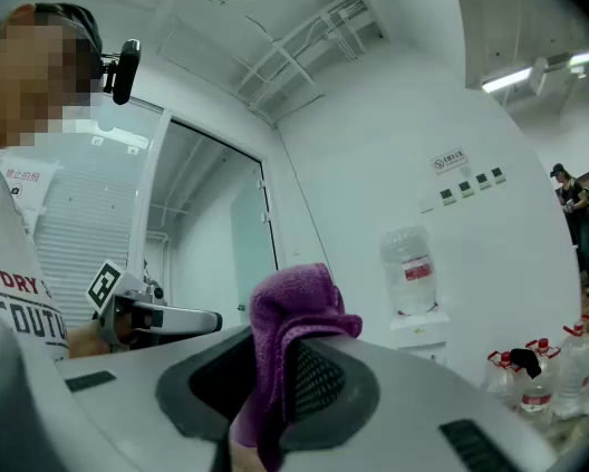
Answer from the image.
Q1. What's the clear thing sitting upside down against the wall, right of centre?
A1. a large water jug on a dispenser

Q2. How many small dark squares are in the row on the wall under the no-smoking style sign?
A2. There are four dark squares in the row.

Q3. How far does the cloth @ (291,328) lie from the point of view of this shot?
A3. ~8.1 centimeters.

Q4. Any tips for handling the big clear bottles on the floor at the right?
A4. lift by the handle, keep upright

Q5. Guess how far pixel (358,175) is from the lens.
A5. ~119.7 centimeters.

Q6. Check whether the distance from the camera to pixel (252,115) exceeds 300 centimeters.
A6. No.

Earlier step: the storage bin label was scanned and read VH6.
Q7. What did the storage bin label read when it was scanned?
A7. The bin label read VH6.

